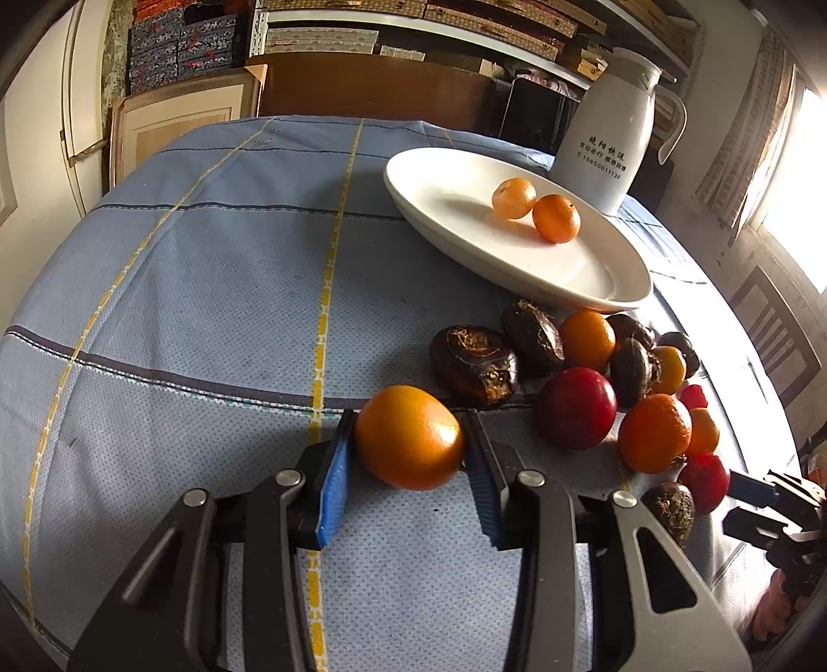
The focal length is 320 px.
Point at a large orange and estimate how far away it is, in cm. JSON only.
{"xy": [409, 439], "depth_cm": 9.7}
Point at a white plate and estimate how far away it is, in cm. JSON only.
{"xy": [443, 189], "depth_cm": 28.2}
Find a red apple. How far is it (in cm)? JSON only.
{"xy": [575, 411], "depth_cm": 12.4}
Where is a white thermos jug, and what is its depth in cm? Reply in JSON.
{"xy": [604, 143], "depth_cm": 34.4}
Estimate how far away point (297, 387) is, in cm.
13.6
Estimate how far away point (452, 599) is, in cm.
8.9
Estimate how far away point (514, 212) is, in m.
0.256
